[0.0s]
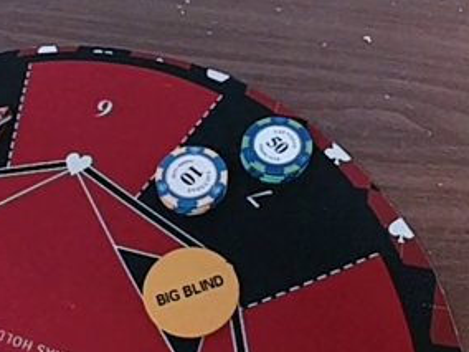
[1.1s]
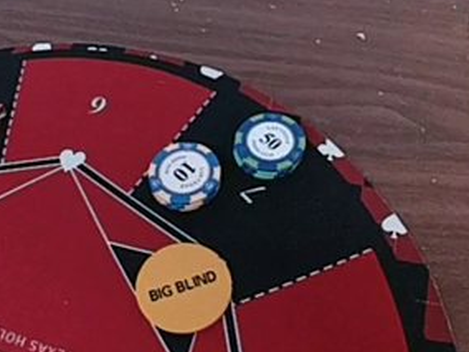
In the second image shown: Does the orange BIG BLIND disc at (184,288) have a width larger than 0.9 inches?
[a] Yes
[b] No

a

